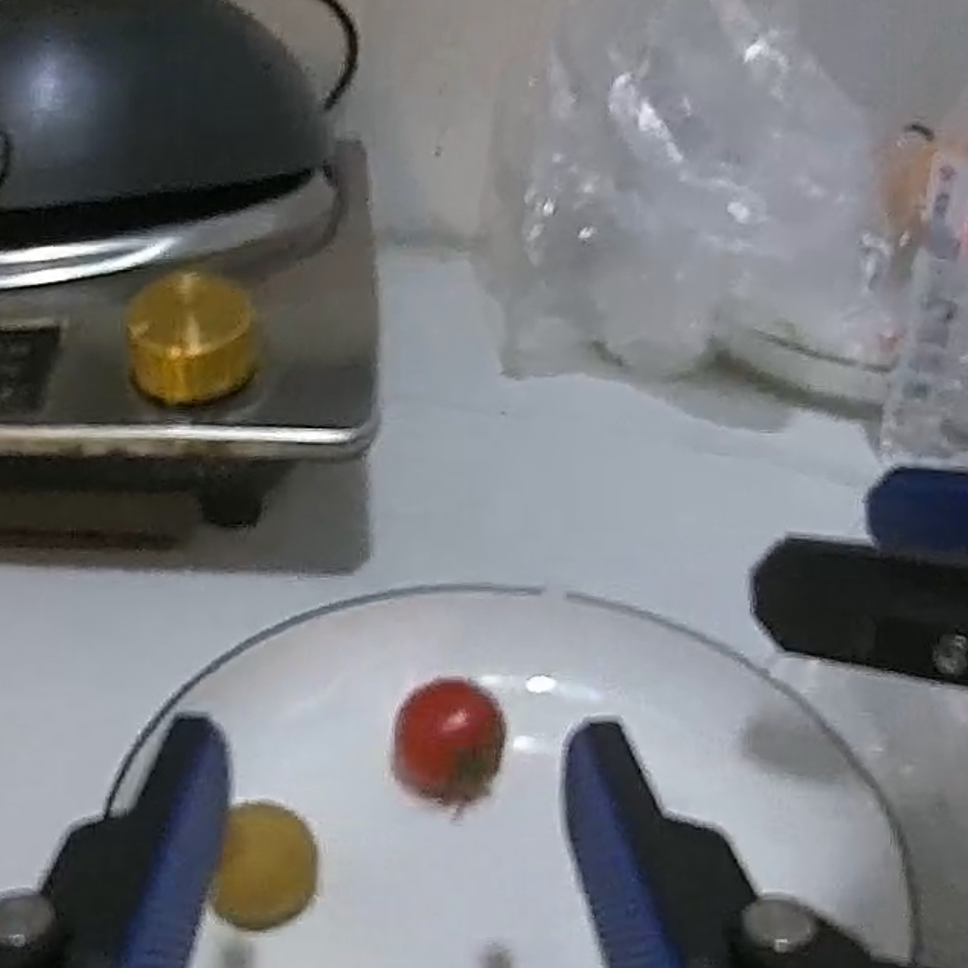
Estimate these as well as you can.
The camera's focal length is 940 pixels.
Before the grasp: does the tomato at (450, 727) fit within a 5 cm grip aperture? True or false?
Answer: True
Which one is farther, camera-wise: the tomato at (450, 727) or the plastic bag at (686, 177)?
Answer: plastic bag
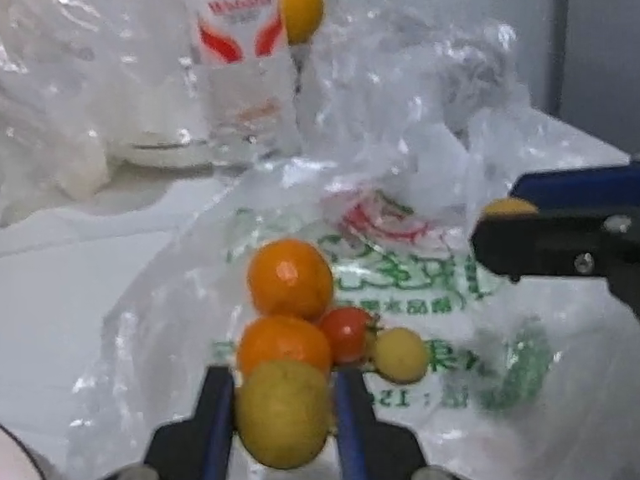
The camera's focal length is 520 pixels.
Which one is farther, camera-wise: the smaller yellow fruit at (398, 352) or the small yellow fruit at (286, 397)?
Answer: smaller yellow fruit
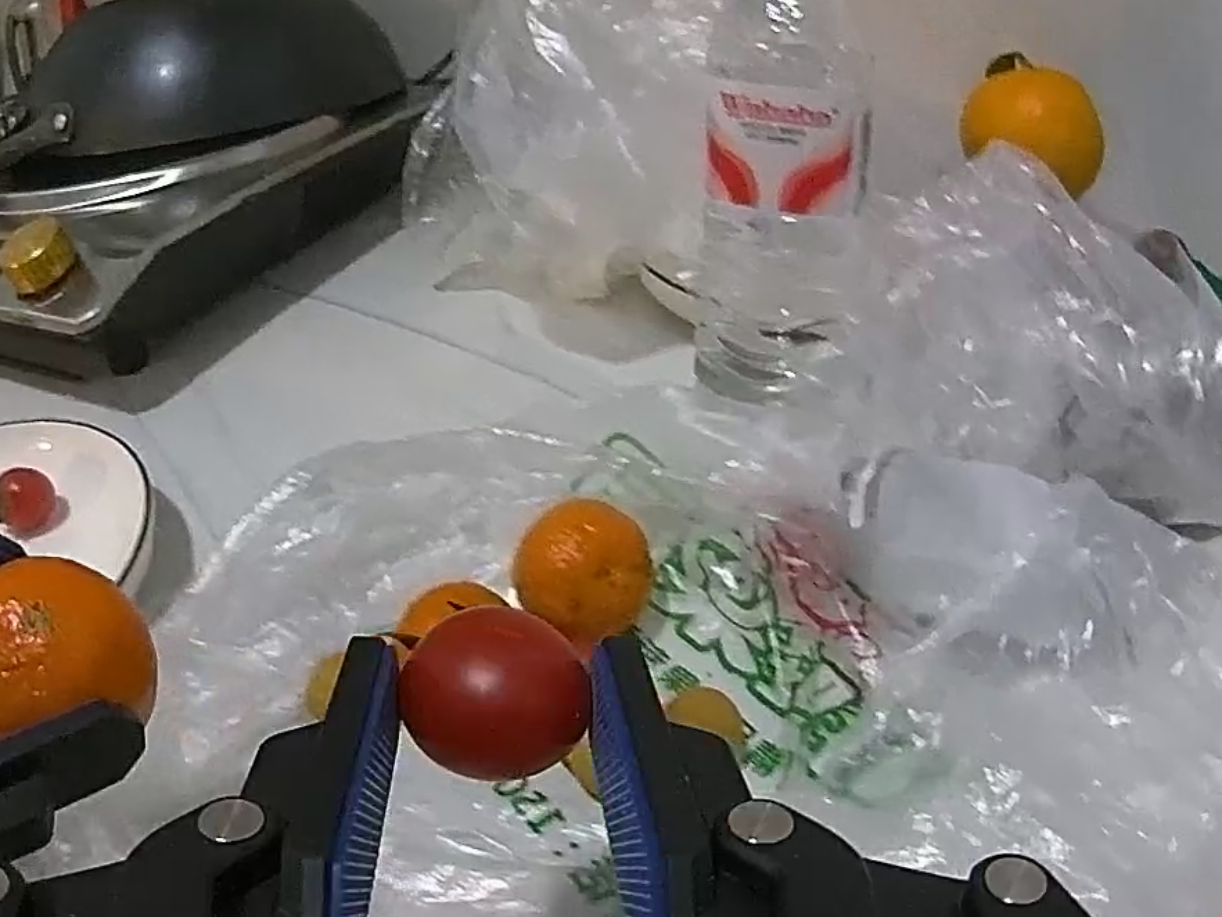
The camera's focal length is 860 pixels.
Which one is farther, camera-wise: the small red tomato at (491, 694) or the orange at (45, 639)?
Answer: orange
